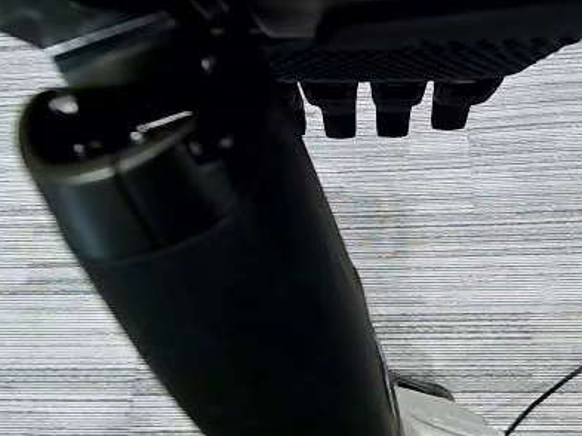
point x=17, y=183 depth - 32.9 inches
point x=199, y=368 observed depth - 2.5 inches
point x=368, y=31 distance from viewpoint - 2.2 inches
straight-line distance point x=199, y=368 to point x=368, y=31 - 2.0 inches
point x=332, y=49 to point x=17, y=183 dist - 35.5 inches
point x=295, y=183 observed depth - 2.4 inches
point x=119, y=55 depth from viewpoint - 2.2 inches
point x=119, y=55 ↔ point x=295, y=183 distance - 1.0 inches
